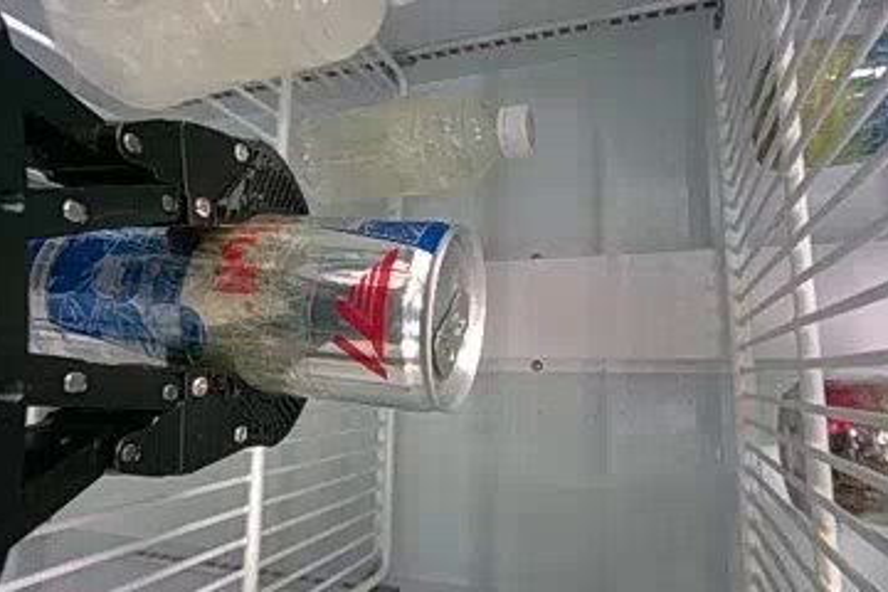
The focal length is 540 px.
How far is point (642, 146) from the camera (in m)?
0.450
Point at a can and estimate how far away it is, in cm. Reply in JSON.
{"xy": [324, 304], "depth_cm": 12.9}
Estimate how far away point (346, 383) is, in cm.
13.5
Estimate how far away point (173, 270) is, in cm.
14.1
